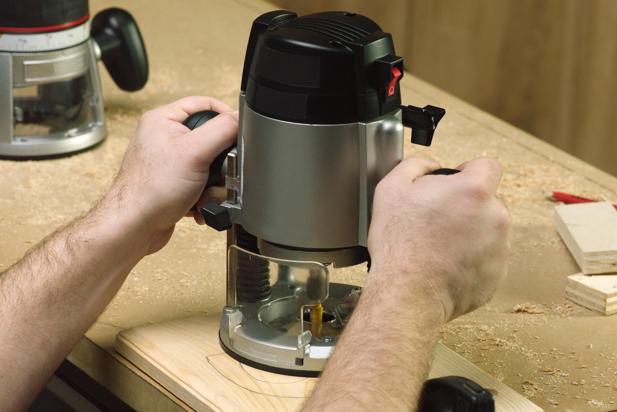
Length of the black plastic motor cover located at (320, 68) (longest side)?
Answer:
around 119 mm
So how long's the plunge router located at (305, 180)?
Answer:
around 282 mm
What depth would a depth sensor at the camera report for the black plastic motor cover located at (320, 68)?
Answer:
around 760 mm
